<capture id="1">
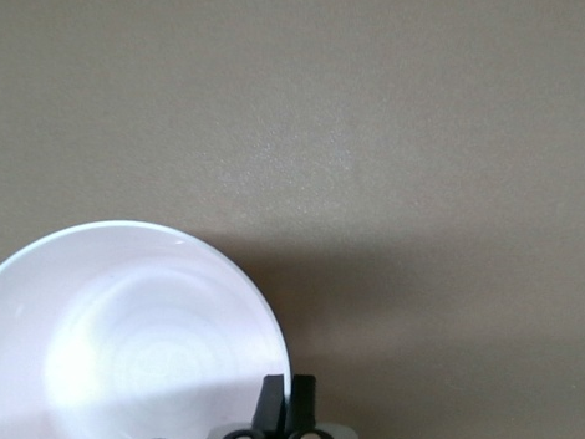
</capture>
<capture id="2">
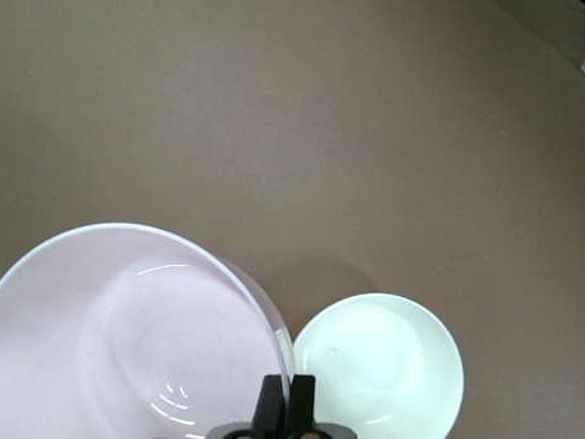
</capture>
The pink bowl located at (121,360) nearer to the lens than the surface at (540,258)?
Yes.

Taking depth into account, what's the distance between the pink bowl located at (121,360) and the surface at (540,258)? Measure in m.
0.312 meters.

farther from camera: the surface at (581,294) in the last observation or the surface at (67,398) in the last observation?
The surface at (581,294) in the last observation.

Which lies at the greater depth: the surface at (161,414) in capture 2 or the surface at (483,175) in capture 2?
The surface at (483,175) in capture 2.

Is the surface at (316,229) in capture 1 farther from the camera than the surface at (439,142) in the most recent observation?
No.

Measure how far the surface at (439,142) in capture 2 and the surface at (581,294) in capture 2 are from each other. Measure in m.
0.166 meters.

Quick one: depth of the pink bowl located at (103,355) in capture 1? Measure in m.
0.192 meters.

